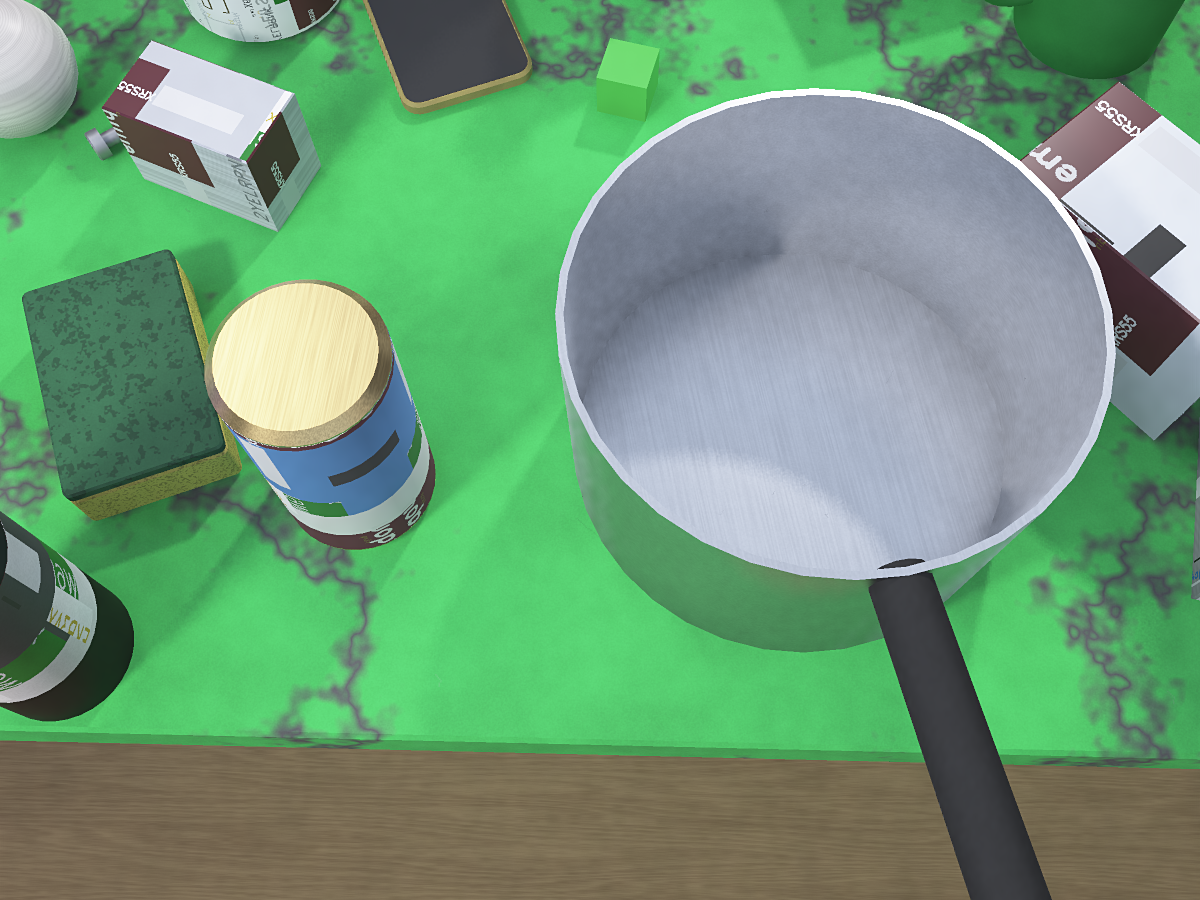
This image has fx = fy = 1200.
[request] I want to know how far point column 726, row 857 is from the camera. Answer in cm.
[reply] 110.9 centimeters
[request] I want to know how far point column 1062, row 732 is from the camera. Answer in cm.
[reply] 48.6 centimeters
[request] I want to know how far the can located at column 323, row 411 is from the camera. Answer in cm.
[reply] 41.1 centimeters
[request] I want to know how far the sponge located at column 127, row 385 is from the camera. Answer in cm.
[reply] 51.6 centimeters
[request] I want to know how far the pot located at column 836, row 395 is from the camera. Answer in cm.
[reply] 54.1 centimeters
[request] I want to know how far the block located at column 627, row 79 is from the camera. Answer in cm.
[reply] 58.5 centimeters
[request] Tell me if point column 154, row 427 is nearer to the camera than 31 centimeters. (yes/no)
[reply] No
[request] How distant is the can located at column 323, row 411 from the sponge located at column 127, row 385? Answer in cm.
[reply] 15.2 centimeters
